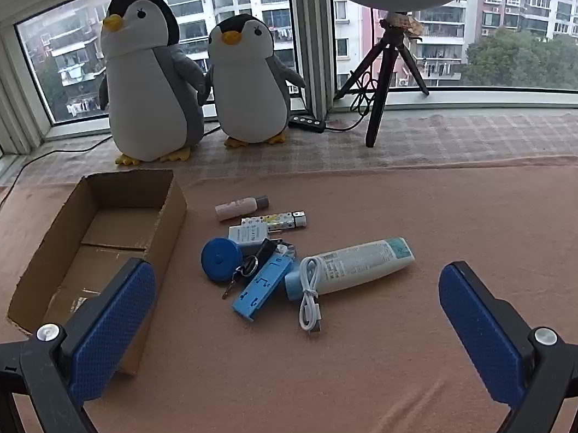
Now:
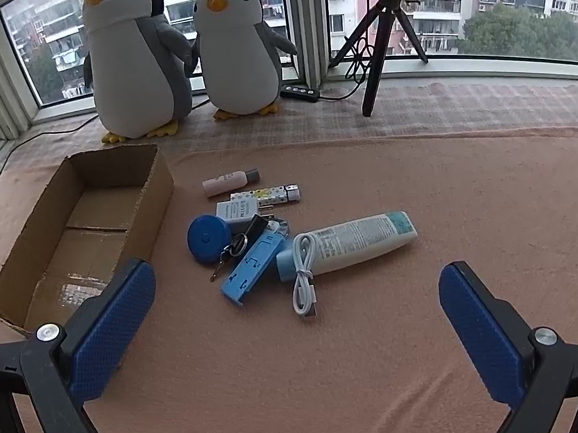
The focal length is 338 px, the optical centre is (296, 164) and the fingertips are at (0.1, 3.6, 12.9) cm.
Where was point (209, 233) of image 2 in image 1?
[222, 255]
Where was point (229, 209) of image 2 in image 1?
[241, 233]
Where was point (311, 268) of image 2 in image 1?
[317, 288]
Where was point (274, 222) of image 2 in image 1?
[282, 246]
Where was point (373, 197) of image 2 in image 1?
[374, 224]
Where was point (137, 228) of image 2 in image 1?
[154, 249]
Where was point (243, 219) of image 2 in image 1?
[253, 242]
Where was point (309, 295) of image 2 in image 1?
[314, 312]
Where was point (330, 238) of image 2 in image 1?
[334, 262]
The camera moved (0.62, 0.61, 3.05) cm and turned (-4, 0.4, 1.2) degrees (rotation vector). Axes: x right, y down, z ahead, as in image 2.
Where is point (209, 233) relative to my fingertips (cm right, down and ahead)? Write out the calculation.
In image 1: (222, 255)
Lens distortion: too large to triangulate
Depth by eye ≈ 33.6 cm
Right of the camera ≈ -8.9 cm
Down from the camera ≈ 7.2 cm
From the fingertips = (right, down, depth) − fingertips = (-8.9, 7.2, 33.6) − (0.1, 3.6, 12.9) = (-9.0, 3.6, 20.7) cm
Would closing now pinch that exact spot? no
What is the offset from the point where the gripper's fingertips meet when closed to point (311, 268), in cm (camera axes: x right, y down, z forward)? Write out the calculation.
In image 1: (317, 288)
Lens distortion: small
Corrected for the turn = (317, 288) rotated by (4, -0.4, -1.2) degrees = (316, 261)
Parallax in y = 261 − 268 = -7 px, too small to triangulate
Depth by eye ≈ 29.9 cm
Right of the camera ≈ 1.4 cm
Down from the camera ≈ 9.6 cm
From the fingertips = (right, down, depth) − fingertips = (1.4, 9.6, 29.9) − (0.1, 3.6, 12.9) = (1.3, 6.0, 17.0) cm
Would closing now pinch that exact spot? no
